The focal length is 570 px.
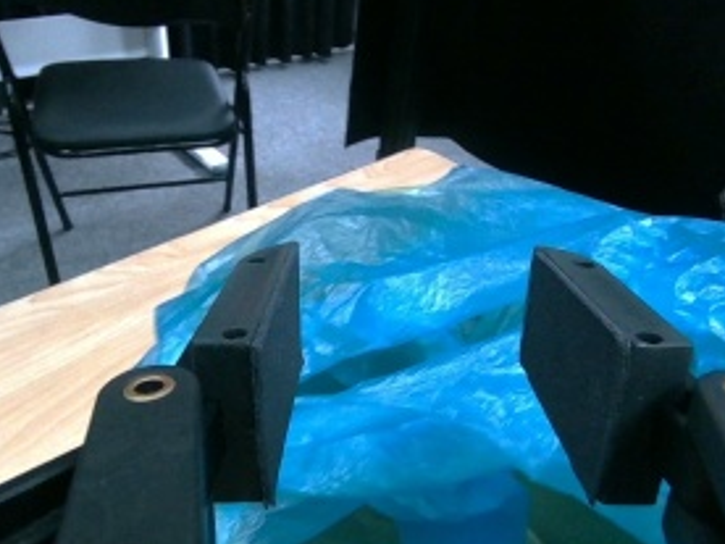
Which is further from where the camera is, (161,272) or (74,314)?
(161,272)

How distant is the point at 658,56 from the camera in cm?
109.7

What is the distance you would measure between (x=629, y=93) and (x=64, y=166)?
59.27 inches

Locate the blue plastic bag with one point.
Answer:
(437, 285)

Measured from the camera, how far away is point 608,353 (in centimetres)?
7.7

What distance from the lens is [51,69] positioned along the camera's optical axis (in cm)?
120.0

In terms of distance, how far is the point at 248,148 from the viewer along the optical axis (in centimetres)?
116.9

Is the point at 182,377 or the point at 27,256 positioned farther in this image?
the point at 27,256

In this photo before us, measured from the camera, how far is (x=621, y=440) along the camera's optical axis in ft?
0.250

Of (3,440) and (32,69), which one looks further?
(32,69)

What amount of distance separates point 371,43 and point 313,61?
1229mm

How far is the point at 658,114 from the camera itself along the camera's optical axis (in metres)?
1.138

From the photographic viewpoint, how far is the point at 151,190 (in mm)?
1640

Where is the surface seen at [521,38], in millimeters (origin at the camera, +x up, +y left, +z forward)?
(570, -387, 1385)

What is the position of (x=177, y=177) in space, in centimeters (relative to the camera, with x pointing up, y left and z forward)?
(28.2, 55.4, 169.5)

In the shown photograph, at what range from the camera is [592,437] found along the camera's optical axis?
0.265 ft

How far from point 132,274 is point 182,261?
44 mm

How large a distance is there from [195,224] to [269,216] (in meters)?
1.032
